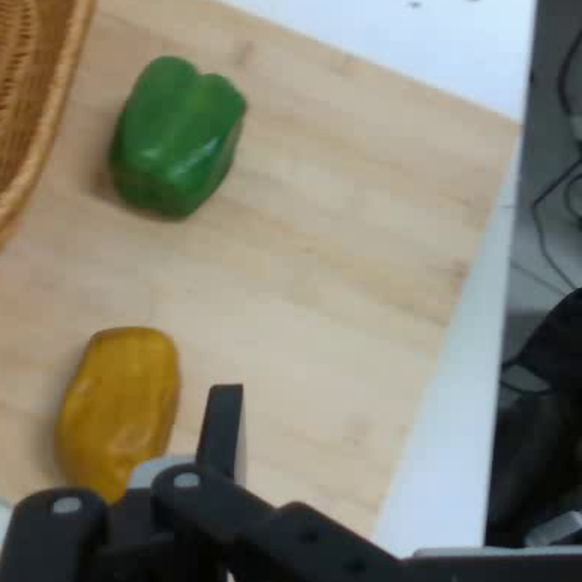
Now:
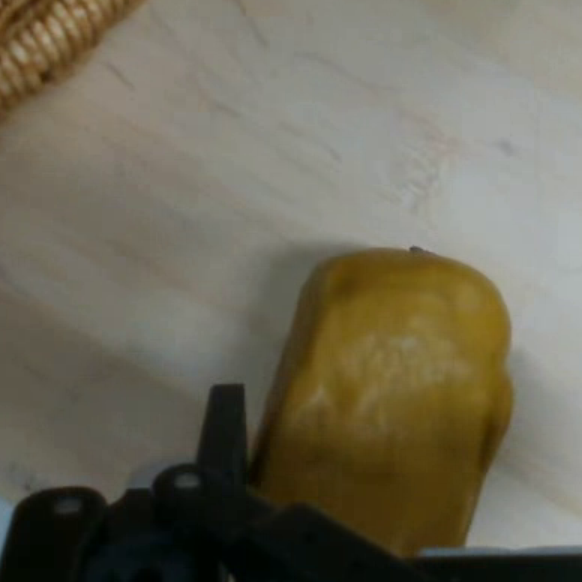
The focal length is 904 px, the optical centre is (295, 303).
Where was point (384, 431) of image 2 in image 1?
[116, 392]
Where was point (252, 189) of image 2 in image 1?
[65, 320]
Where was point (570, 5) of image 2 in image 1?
[214, 228]
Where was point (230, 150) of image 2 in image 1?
[53, 304]
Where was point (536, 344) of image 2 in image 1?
[210, 378]
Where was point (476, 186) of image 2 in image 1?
[176, 310]
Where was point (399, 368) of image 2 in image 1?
[122, 366]
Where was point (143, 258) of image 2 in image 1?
[11, 356]
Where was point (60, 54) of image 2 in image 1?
out of view
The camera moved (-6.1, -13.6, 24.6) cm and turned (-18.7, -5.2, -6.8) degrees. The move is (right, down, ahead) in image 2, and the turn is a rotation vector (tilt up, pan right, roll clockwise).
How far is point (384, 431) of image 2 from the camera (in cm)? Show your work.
Match in image 1: (116, 392)
Lens distortion: small
With the camera's turn undone = (116, 392) rotated by (18.7, 5.2, 6.8) degrees = (206, 77)
Parallax in y = 77 - 431 = -354 px
Pixels from centre = 77 - 303 = -226 px
Depth = (focal length · move down - pixels from centre · move ahead) / parallax = (904 · (-13.6) - (-226) · 24.6) / (-354) = (-12294.4 - (-5559.6)) / (-354) = -6734.8 / (-354) = 19.0 cm
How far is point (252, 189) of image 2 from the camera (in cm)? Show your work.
Match in image 1: (65, 320)
Lens distortion: small
With the camera's turn undone = (65, 320) rotated by (18.7, 5.2, 6.8) degrees = (159, -5)
Parallax in y = -5 - 189 = -194 px
Pixels from centre = -5 - 303 = -308 px
Depth = (focal length · move down - pixels from centre · move ahead) / parallax = (904 · (-13.6) - (-308) · 24.6) / (-194) = (-12294.4 - (-7576.8)) / (-194) = -4717.6 / (-194) = 24.3 cm
